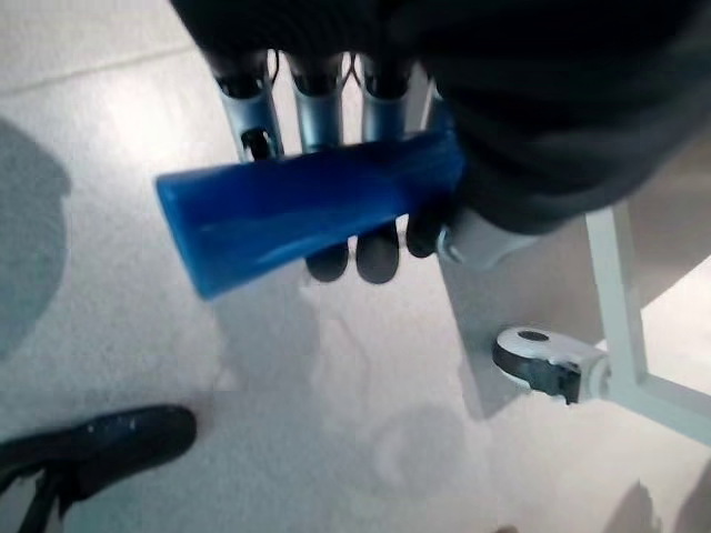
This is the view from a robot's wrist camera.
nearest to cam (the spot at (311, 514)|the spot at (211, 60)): The spot at (211, 60)
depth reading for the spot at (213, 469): 444 mm
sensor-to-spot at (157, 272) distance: 407 mm
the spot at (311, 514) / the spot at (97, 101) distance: 588 mm
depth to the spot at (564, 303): 677 mm
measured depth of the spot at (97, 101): 376 mm
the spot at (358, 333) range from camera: 507 mm
